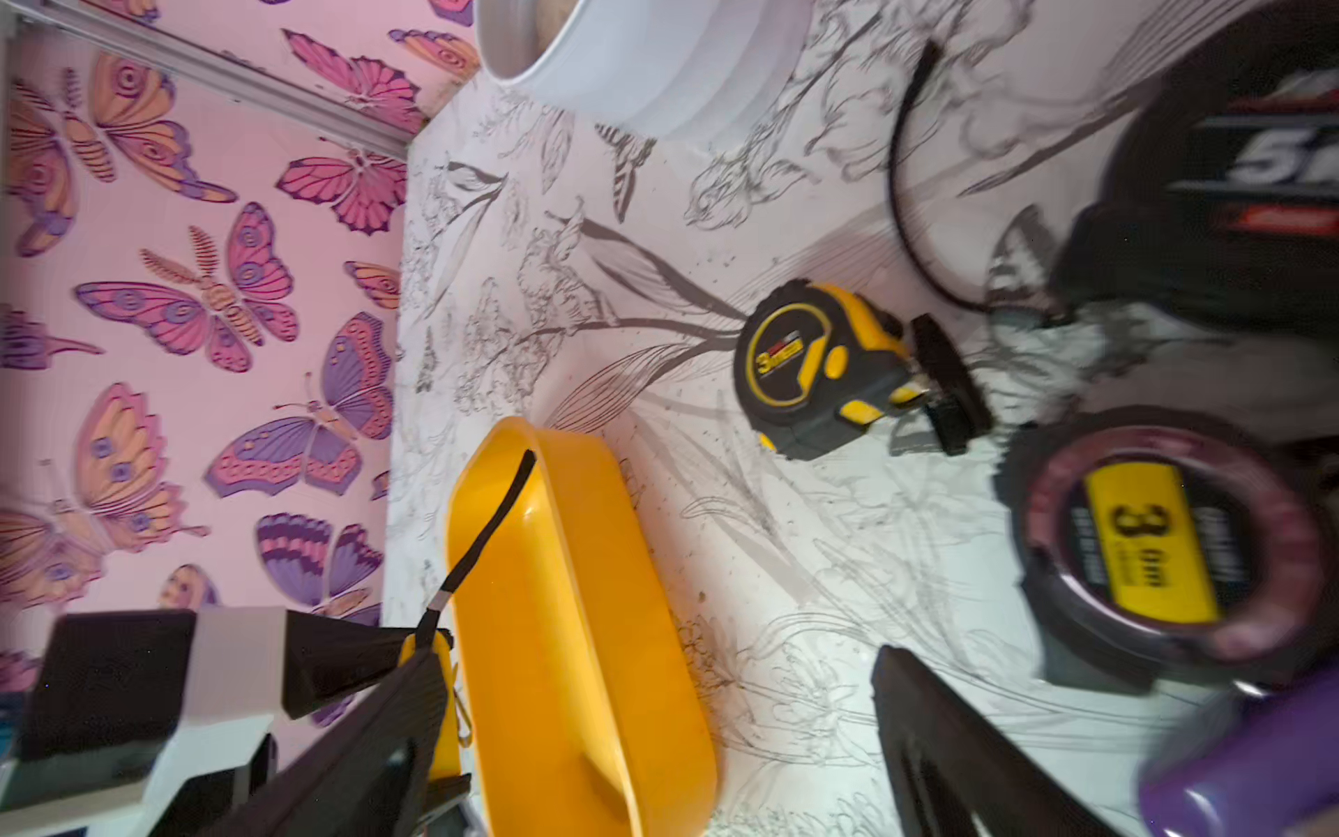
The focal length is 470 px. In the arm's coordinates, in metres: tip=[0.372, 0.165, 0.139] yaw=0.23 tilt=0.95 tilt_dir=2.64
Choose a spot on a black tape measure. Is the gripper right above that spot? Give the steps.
Black tape measure: at (1174, 533)
Spot straight below the gripper: (901, 579)
Error right in the picture ≈ 0.074 m
Error up in the picture ≈ 0.027 m
Picture right, in the arm's axes = (cos(yaw), sin(yaw)) = (cos(0.23), sin(0.23)) = (0.974, 0.228)
Picture up, in the arm's axes = (-sin(yaw), cos(yaw)) = (-0.228, 0.974)
Move = error right * picture right + error up * picture up = 0.074 * (0.974, 0.228) + 0.027 * (-0.228, 0.974) = (0.066, 0.043) m
Target = tip + move = (0.372, 0.165) + (0.066, 0.043) = (0.438, 0.208) m
Distance to move = sqrt(0.066^2 + 0.043^2) = 0.079 m
Lined up (within 0.02 m)? 0.079 >= 0.02, so no
